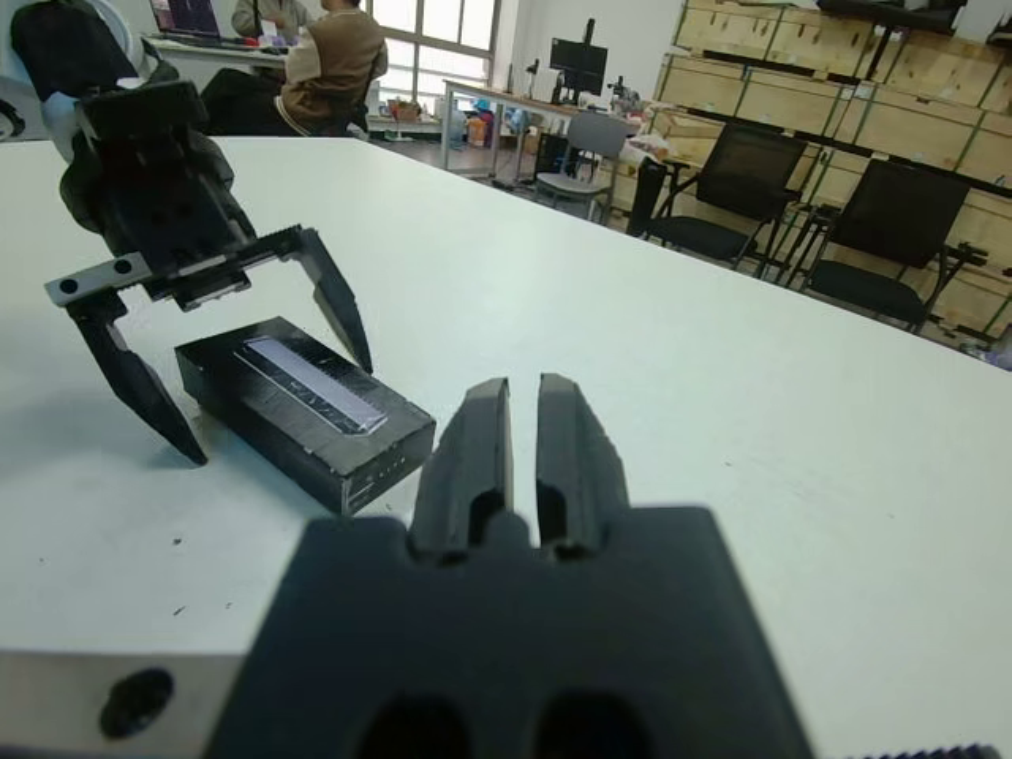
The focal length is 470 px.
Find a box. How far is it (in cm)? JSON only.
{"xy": [318, 418], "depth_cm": 20.2}
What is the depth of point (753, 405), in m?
0.338
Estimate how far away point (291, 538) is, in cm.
17.9
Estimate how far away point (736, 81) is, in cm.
255.0
